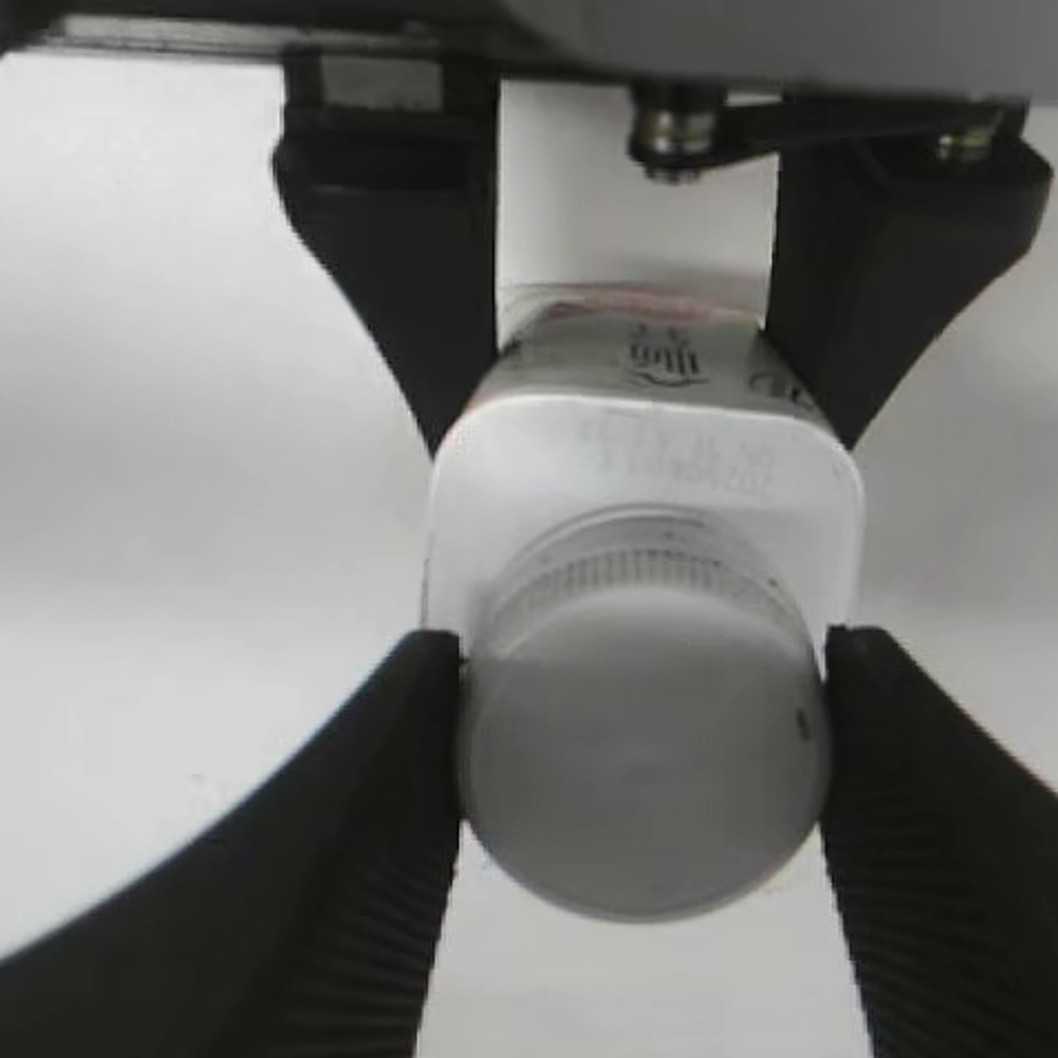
The real-world width of the round white ribbed cap at column 644, row 737 is close to 36 millimeters.
Between the round white ribbed cap at column 644, row 737 and the bottle at column 644, row 524, the distance is 25 millimeters.
